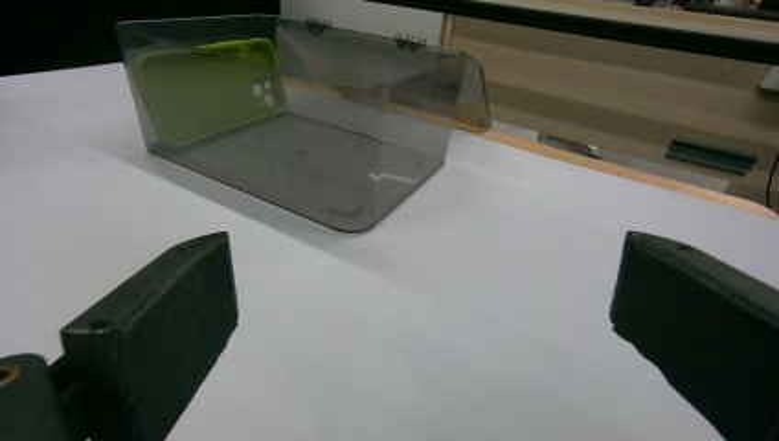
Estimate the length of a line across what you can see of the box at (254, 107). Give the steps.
Physical size ≈ 26.1 cm
Opposite edges: (127, 78), (445, 152)
Size in the image = √((445 − 127)² + (152 − 78)²) = 326 px
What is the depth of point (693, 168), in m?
1.232
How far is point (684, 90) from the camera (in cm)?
114.7
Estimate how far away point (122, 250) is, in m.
0.231
